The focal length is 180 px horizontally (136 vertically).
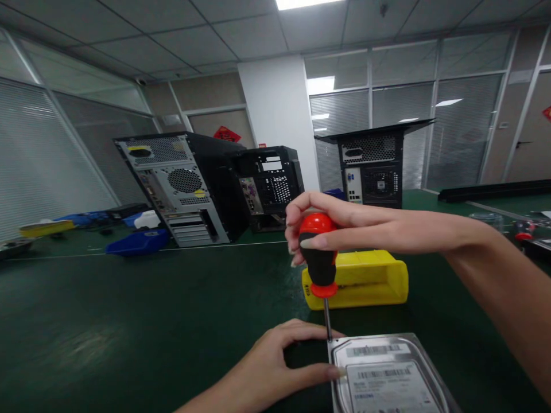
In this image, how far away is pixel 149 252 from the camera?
0.65m

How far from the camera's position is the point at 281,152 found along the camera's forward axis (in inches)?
19.95

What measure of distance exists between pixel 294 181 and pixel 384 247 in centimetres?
48.4

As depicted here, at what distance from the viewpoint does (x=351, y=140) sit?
452mm

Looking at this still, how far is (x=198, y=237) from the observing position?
2.062 feet

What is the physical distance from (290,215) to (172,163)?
508 mm

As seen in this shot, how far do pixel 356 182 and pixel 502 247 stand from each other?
0.45 m

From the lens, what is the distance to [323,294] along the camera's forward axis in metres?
0.16

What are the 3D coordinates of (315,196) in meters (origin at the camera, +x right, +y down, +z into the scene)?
(0.032, -0.011, 0.137)

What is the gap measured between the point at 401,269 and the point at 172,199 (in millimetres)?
606

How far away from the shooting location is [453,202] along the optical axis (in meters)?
0.62

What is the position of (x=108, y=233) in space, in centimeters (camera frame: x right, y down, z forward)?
(-79.1, 17.1, 106.6)

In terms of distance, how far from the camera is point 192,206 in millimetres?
588

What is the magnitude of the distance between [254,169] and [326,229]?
0.70 metres

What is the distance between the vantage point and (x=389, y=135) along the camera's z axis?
0.41 metres

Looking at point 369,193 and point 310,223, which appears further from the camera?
point 369,193

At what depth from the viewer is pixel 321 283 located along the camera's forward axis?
0.506 ft

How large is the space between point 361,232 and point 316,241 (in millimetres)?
34

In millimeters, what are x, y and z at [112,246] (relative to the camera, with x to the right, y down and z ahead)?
(-499, 168, 685)
